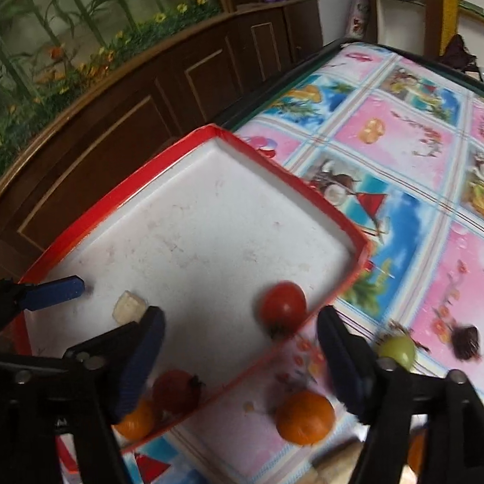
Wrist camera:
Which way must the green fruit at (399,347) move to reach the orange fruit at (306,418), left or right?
left

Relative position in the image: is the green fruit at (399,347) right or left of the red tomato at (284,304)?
right

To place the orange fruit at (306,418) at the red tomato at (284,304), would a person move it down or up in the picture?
up

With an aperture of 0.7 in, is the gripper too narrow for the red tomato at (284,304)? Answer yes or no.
yes

